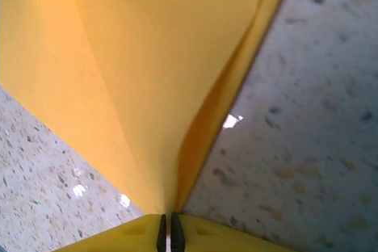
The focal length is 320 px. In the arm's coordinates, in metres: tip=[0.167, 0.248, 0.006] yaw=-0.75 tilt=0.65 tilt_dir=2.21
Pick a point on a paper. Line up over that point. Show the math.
Paper: at (165, 36)
Where the gripper would land: (172, 228)
Offset right in the image ≈ -0.001 m
Offset up in the image ≈ 0.055 m
Image right, in the arm's axes = (cos(yaw), sin(yaw)) = (cos(-0.75), sin(-0.75)) = (0.732, -0.682)
Image up, in the arm's axes = (-sin(yaw), cos(yaw)) = (0.682, 0.732)
Move = offset right × image right + offset up × image up = -0.001 × (0.732, -0.682) + 0.055 × (0.682, 0.732) = (0.037, 0.041) m
New position = tip + move = (0.167, 0.248) + (0.037, 0.041) = (0.204, 0.289) m
Distance to move = √(0.037² + 0.041²) = 0.055 m
Lined up before moving (within 0.02 m)? 0.055 ≥ 0.02, so no
